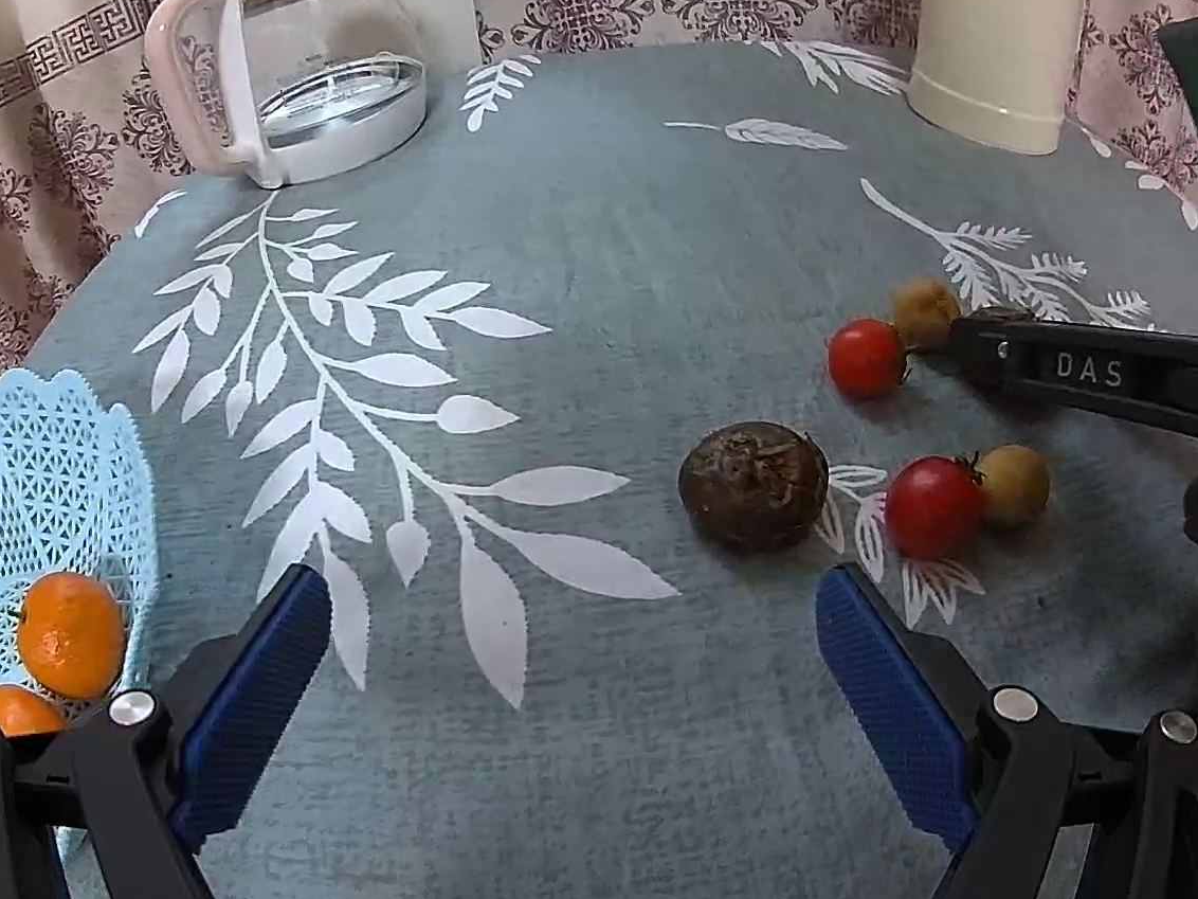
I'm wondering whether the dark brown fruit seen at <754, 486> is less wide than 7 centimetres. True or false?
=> true
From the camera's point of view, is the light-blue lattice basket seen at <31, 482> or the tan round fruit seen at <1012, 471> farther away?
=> the light-blue lattice basket
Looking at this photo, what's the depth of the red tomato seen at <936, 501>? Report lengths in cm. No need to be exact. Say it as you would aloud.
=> fifteen centimetres
